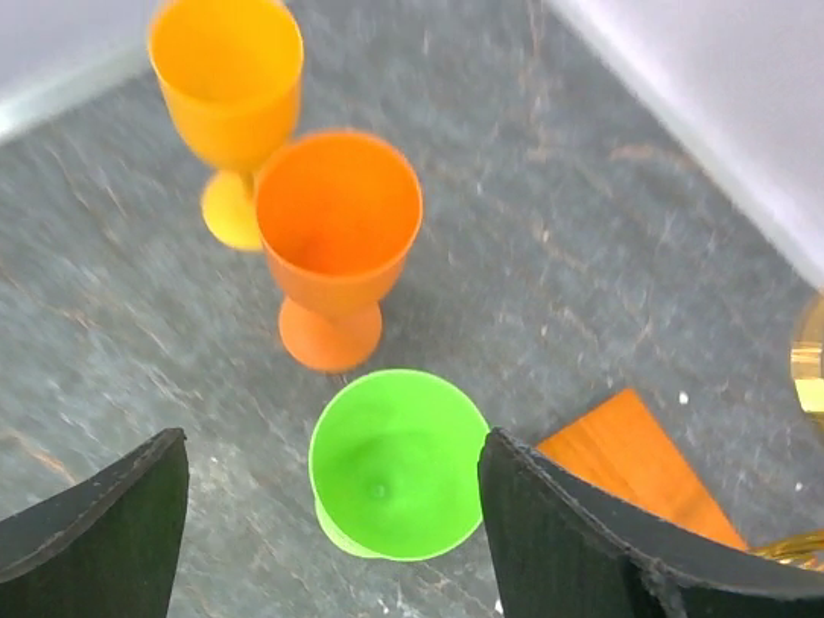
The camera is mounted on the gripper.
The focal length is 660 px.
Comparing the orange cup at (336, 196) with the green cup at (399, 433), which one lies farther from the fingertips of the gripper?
The orange cup.
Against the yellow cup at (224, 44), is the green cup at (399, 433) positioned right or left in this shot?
Right.
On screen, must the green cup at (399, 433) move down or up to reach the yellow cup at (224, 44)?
Up.
